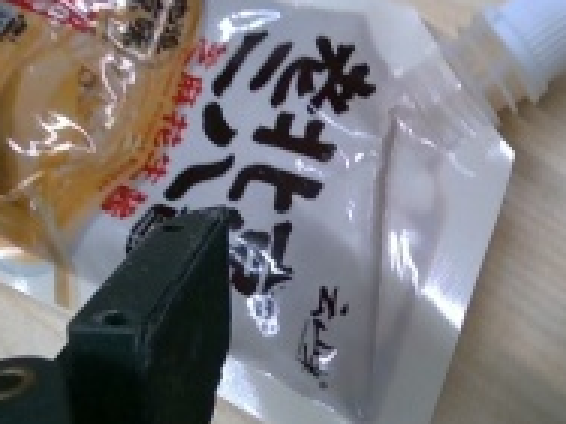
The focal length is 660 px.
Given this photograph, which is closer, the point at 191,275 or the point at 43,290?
the point at 191,275

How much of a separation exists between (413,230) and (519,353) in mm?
31

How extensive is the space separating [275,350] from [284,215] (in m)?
0.026

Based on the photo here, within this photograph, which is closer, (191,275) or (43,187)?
(191,275)

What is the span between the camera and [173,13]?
157 mm

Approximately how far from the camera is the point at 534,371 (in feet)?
0.389

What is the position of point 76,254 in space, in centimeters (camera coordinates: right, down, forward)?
(-4.4, 0.9, 14.7)

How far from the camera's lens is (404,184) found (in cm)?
12.5

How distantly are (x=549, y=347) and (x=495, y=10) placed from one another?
0.214ft

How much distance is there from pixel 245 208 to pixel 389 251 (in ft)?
0.096

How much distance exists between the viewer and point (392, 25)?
0.140 metres

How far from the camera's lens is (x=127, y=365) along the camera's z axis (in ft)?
0.219

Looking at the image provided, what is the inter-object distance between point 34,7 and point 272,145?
7.5 cm

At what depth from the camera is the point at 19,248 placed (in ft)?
0.521

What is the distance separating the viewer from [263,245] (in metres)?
0.125

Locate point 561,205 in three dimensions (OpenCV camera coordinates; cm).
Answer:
(5.6, -0.1, 12.6)

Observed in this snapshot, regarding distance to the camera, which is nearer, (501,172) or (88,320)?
(88,320)

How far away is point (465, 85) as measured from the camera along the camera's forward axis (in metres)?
0.128

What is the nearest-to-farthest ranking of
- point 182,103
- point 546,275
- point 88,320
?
point 88,320, point 546,275, point 182,103

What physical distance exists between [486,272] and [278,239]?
4.2 cm

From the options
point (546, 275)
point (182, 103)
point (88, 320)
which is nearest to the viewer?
point (88, 320)

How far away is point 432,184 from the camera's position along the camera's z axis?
127mm

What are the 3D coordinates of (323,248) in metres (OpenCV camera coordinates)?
(0.008, 0.007, 0.121)
